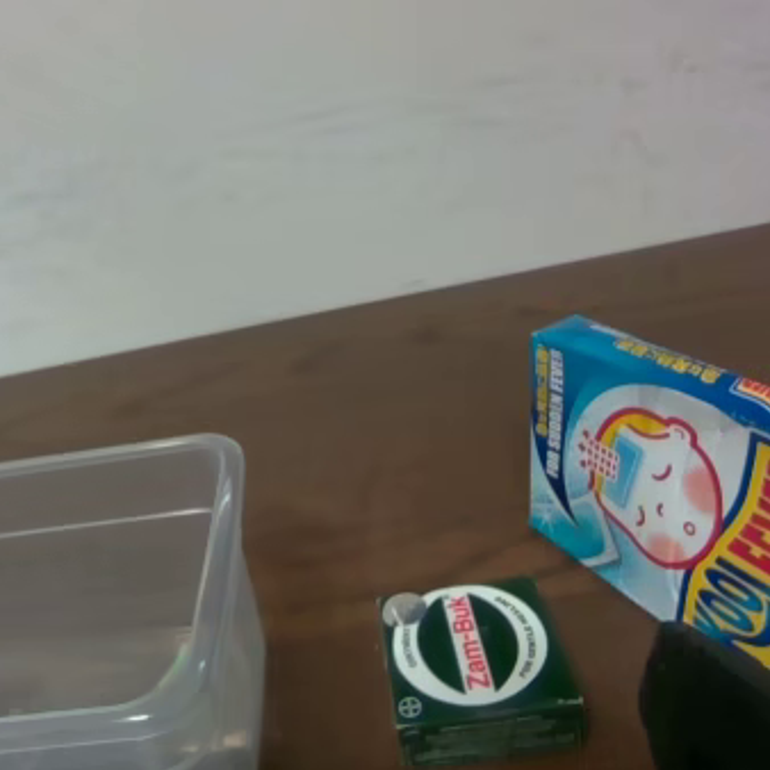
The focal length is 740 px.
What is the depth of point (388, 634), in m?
0.284
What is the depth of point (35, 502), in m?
0.310
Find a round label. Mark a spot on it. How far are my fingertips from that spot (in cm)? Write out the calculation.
Where the fingertips would meet: pixel (274, 678), depth ≈ 9.5 cm
Round label: pixel (472, 648), depth ≈ 26.9 cm
Forward = object depth - fingertip depth = 26.9 - 9.5 = 17.4 cm
Right of the fingertips ≈ 7.2 cm
Down from the fingertips ≈ 5.3 cm
Total distance = sqrt(forward^2 + right^2 + down^2) = sqrt(17.4^2 + 7.2^2 + 5.3^2) = 19.6 cm
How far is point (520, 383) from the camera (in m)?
0.465
